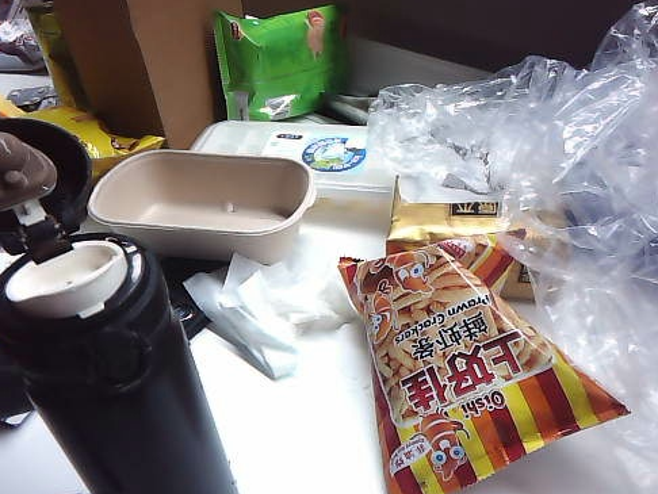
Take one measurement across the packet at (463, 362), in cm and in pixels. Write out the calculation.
Actual size ≈ 14.3 cm
Endpoints: (412, 251), (509, 461)
Size in pixels = sqrt((509 - 412)^2 + (461 - 251)^2) = 231 px
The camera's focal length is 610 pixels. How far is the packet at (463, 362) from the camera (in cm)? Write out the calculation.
Depth = focal length * actual size / size in pixels = 610 * 14.3 / 231 = 37.8 cm
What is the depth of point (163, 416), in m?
0.239
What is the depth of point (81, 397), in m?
0.214
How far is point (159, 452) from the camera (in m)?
0.249
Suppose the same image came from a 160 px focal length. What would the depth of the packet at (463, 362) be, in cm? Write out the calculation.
Depth = focal length * actual size / size in pixels = 160 * 14.3 / 231 = 9.9 cm
